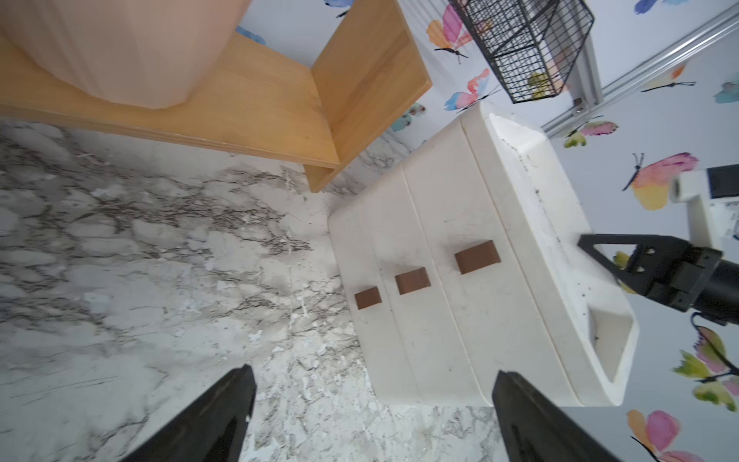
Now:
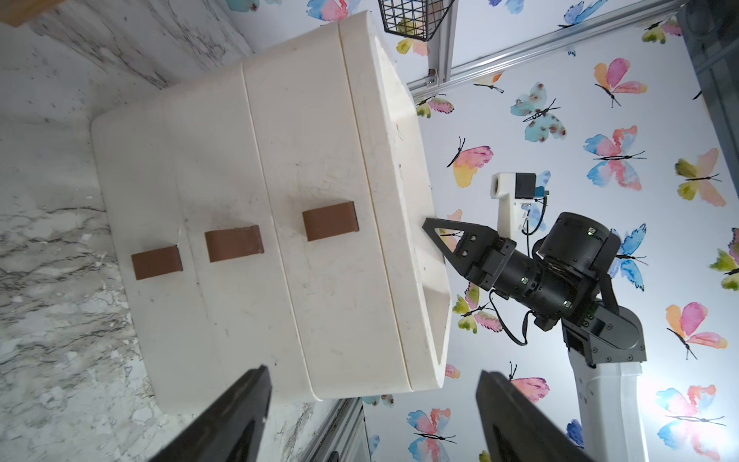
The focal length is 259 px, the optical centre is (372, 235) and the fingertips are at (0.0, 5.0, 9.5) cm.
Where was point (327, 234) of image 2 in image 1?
[475, 268]
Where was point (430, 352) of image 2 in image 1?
[592, 366]
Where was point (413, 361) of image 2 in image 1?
[576, 374]
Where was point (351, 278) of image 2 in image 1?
[501, 299]
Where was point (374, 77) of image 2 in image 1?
[493, 147]
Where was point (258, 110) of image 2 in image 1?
[415, 191]
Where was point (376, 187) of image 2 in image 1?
[509, 226]
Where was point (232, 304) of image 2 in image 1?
[414, 324]
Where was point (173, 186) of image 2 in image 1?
[372, 250]
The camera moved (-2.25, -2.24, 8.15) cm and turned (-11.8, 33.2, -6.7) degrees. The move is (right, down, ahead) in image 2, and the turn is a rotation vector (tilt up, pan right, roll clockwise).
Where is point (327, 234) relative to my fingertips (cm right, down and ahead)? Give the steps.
Same point in image 1: (475, 268)
Lens distortion: small, but non-square pixels can throw off triangulation
Depth by eye ≈ 17.2 cm
Right of the camera = (x - centre x) * depth / focal length = (327 - 372) * 17.2 / 259 = -3.0 cm
Down from the camera = (y - centre y) * depth / focal length = (234 - 235) * 17.2 / 259 = -0.1 cm
Offset = (right, down, depth) - fingertips = (-3.0, -0.1, 17.2) - (0.0, 5.0, 9.5) = (-3.0, -5.1, 7.7) cm
Between the fingers? no
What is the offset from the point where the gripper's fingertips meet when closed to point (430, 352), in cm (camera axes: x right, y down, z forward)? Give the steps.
Same point in image 1: (592, 366)
Lens distortion: small
Without the rotation = (592, 366) rotated by (11.8, -33.2, 6.7) degrees = (389, 294)
Shift in y = 294 - 352 = -58 px
Pixels from centre = 294 - 235 = 59 px
Depth = (focal length * move down - pixels from centre * move ahead) / shift = (259 * (-2.24) - 59 * 8.15) / (-58) = (-580.16 - 480.85) / (-58) = -1061.01 / (-58) = 18.3 cm
Right of the camera ≈ 4.0 cm
Down from the camera ≈ 7.7 cm
Offset = (right, down, depth) - fingertips = (4.0, 7.7, 18.3) - (0.0, 5.0, 9.5) = (4.0, 2.7, 8.8) cm
Between the fingers? no
